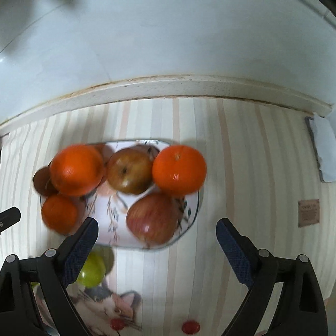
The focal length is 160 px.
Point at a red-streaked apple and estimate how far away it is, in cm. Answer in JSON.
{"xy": [152, 221], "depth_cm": 16.2}
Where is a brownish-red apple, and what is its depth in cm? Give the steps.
Location: (130, 170)
Edge pixels: (128, 194), (129, 147)
Size in pixels = sqrt((129 - 128)^2 + (194 - 147)^2) = 47 px
Actual size: about 5.8 cm
Depth = focal length * actual size / size in pixels = 160 * 5.8 / 47 = 19.7 cm
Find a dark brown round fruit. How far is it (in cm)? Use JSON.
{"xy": [42, 182], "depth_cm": 20.2}
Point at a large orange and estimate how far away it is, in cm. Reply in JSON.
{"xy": [76, 169], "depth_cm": 18.7}
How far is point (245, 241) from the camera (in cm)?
7.6
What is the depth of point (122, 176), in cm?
18.7
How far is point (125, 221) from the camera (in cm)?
22.6
